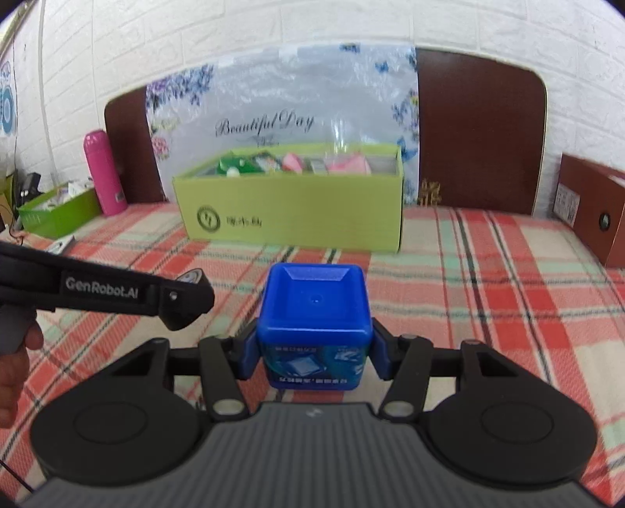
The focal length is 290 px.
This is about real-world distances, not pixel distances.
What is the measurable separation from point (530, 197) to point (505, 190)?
1.97 inches

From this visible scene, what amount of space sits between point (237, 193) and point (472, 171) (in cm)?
33.9

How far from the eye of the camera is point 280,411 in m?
0.06

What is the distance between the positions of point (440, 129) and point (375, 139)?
9.8 cm

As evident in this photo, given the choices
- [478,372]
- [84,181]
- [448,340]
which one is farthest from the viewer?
[84,181]

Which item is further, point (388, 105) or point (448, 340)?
point (388, 105)

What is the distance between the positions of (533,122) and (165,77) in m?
0.63

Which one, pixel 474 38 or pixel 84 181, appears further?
pixel 84 181

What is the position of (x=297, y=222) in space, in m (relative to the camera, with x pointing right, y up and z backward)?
(-0.017, 0.033, -0.319)

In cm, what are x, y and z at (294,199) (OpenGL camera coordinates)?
(-1.9, 5.7, -30.4)

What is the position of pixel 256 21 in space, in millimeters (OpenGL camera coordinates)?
(-92, 378, -357)

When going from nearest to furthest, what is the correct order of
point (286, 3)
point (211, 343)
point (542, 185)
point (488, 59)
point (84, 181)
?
point (211, 343), point (488, 59), point (286, 3), point (542, 185), point (84, 181)

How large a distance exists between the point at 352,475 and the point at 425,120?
1.410 ft

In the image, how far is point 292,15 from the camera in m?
0.34

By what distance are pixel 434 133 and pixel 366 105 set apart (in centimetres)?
10.7

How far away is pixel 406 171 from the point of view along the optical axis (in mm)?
411

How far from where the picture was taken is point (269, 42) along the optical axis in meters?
0.38

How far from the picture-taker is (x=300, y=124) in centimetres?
41.4

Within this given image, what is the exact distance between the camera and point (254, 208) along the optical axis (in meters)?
0.32

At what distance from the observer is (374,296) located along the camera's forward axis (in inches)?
10.28

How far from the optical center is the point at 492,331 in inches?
8.14

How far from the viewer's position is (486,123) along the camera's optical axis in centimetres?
34.0
